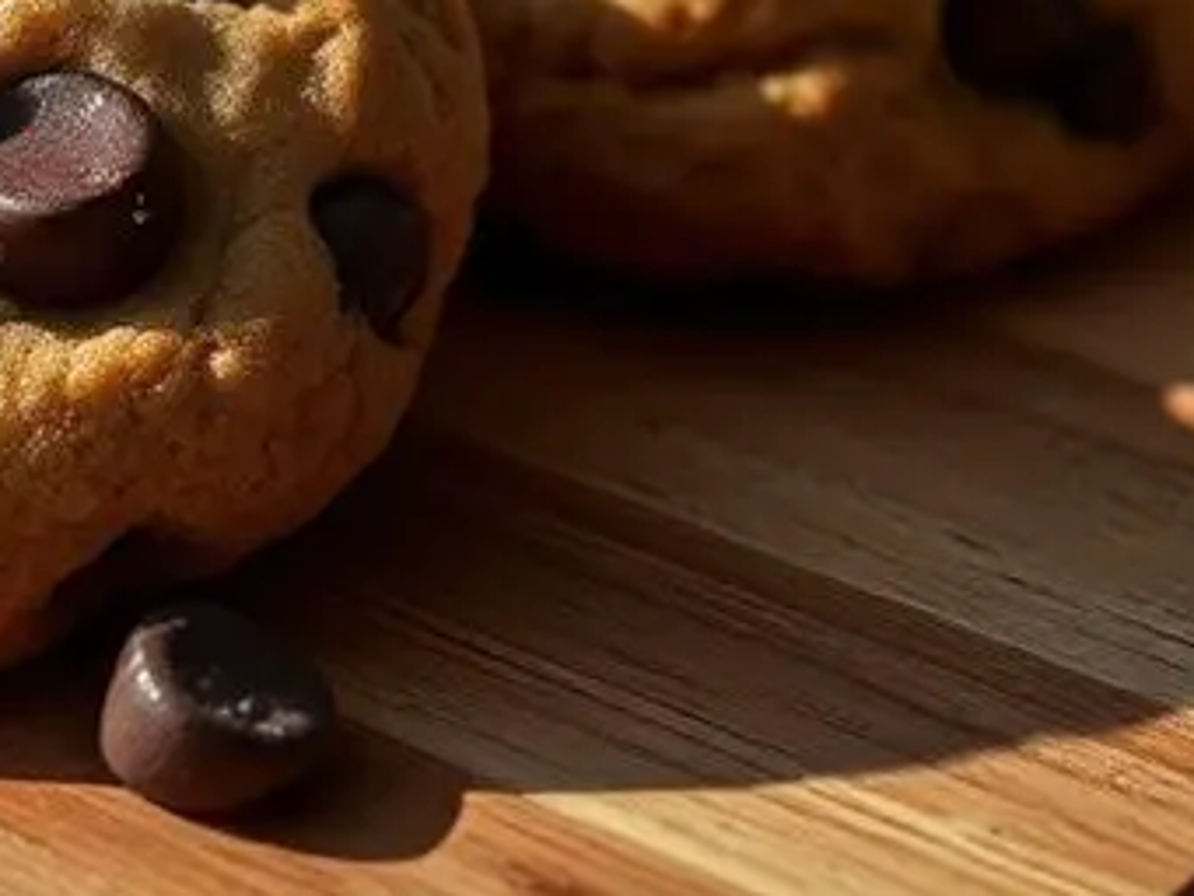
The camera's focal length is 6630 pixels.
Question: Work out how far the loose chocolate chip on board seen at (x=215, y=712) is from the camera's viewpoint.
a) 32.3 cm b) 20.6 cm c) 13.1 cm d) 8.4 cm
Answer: a)

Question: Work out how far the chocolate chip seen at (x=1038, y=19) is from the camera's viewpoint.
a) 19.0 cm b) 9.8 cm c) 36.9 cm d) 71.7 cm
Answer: c)

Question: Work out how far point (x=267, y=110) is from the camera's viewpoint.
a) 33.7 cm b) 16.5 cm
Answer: a)

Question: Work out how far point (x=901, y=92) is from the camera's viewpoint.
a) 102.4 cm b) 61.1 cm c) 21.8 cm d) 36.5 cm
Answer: d)

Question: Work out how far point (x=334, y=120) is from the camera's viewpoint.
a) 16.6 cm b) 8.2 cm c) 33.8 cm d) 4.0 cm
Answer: c)

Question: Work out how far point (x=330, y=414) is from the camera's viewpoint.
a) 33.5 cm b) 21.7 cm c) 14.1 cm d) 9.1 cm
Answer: a)

